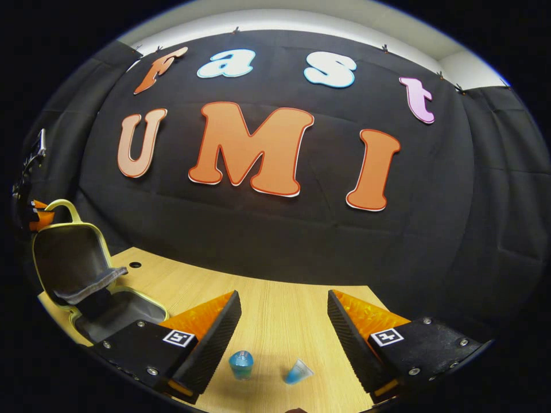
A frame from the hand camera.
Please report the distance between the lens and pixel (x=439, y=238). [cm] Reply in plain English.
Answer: In this image, the depth of pixel (x=439, y=238) is roughly 52.5 cm.
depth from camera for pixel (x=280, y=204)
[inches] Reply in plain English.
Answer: Along the camera's viewing axis, pixel (x=280, y=204) is 21.2 in out.
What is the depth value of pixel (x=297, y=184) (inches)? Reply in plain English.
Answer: The distance between the lens and pixel (x=297, y=184) is 20.3 in.
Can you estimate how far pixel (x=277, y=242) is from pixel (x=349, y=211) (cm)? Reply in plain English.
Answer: In the real scene, pixel (x=349, y=211) and pixel (x=277, y=242) are separated by 25.2 cm, point to point.
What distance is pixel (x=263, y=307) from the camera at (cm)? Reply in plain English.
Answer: The camera is separated from pixel (x=263, y=307) by 48.2 cm.
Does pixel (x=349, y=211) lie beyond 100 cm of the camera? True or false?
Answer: false
